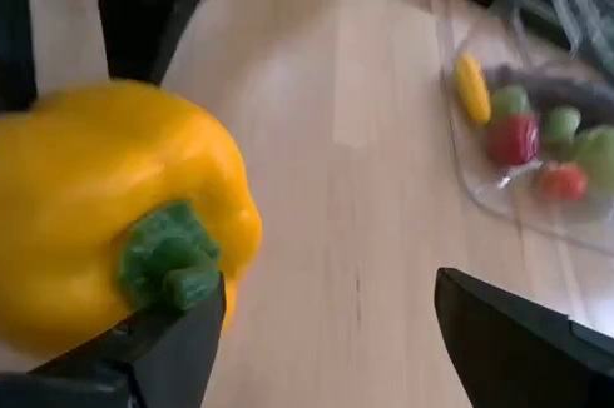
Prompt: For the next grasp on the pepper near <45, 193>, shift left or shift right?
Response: left

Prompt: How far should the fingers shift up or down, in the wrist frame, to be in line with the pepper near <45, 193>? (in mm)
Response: 32 millimeters up

